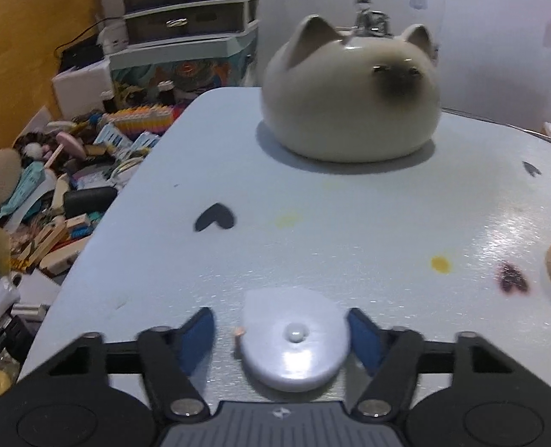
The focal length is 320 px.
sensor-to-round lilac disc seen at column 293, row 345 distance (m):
0.140
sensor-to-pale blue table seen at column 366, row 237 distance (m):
0.212
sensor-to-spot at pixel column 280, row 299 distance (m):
0.158
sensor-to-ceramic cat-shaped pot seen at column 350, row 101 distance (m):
0.222
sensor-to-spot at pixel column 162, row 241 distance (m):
0.211
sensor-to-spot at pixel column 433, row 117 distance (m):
0.254
